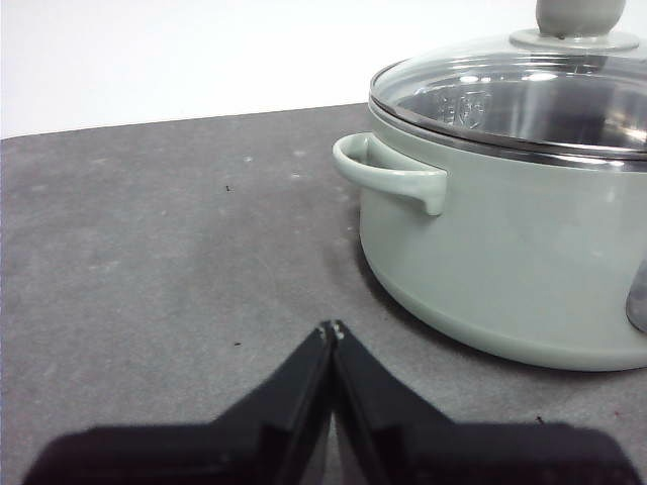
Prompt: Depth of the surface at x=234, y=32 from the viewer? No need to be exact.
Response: 0.70 meters.

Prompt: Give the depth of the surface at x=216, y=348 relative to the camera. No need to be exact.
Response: 0.30 meters.

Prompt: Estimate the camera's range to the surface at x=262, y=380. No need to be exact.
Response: 0.27 meters.

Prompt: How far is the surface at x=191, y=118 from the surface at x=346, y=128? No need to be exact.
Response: 0.26 meters.

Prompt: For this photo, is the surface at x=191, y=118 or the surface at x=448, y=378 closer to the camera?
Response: The surface at x=448, y=378.

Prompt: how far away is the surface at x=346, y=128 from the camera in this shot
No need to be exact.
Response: 0.67 meters.

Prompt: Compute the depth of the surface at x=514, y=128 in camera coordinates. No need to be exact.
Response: 0.36 meters.

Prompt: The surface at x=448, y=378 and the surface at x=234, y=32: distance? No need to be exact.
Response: 0.62 meters.

